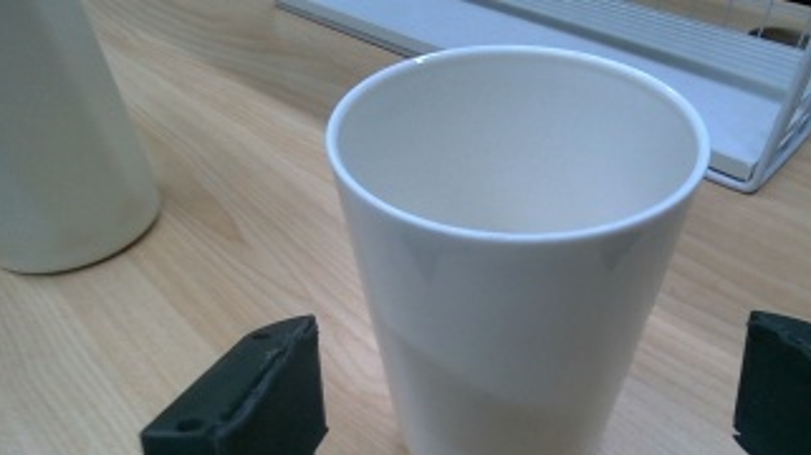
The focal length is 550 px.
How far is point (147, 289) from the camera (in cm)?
21.8
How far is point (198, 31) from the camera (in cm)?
39.9
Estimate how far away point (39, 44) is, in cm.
17.6
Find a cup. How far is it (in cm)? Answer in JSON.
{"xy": [516, 254], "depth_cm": 8.4}
